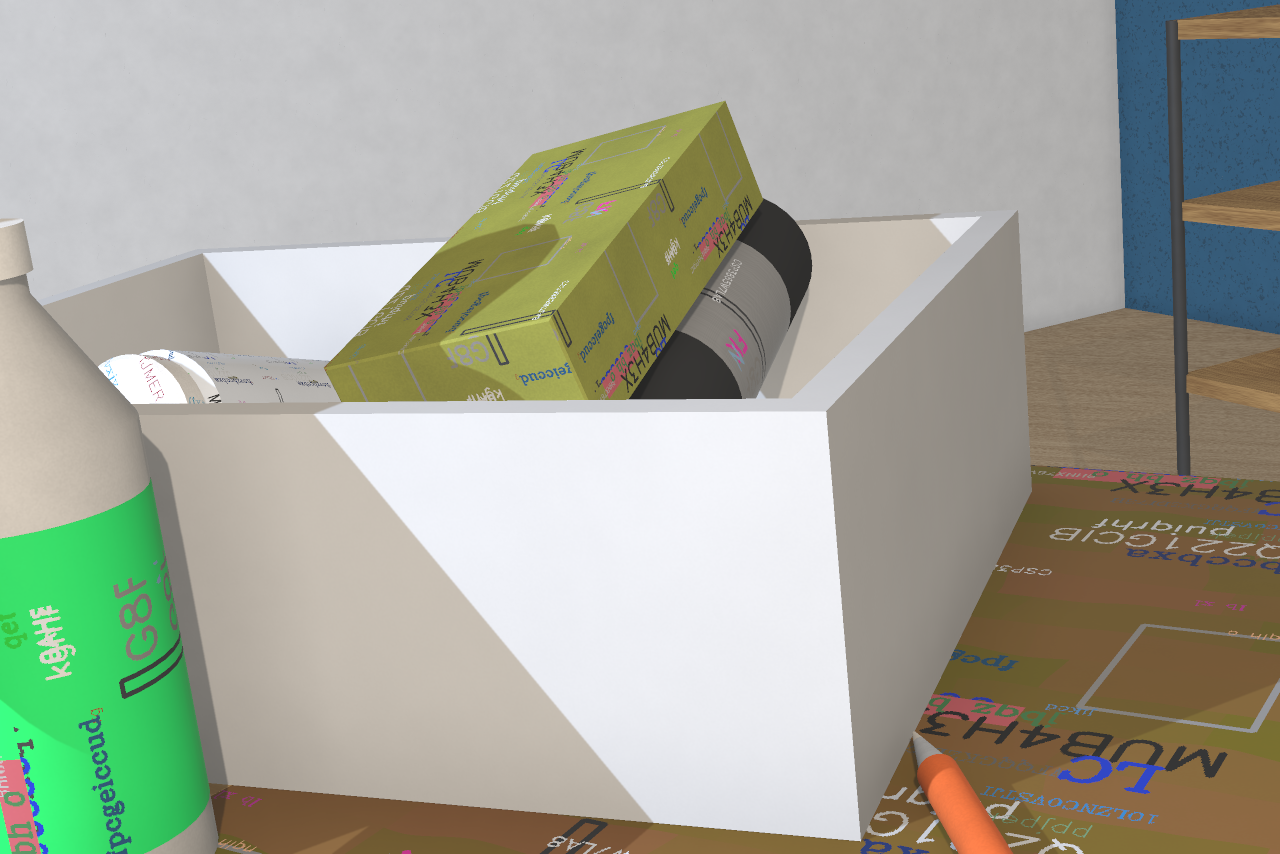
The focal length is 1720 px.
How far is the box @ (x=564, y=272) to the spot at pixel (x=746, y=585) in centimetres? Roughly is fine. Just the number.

14

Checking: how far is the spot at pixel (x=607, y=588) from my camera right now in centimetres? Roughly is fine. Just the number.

47

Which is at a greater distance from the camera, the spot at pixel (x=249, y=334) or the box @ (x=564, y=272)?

spot at pixel (x=249, y=334)

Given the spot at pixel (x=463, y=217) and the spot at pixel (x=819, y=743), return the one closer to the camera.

spot at pixel (x=819, y=743)

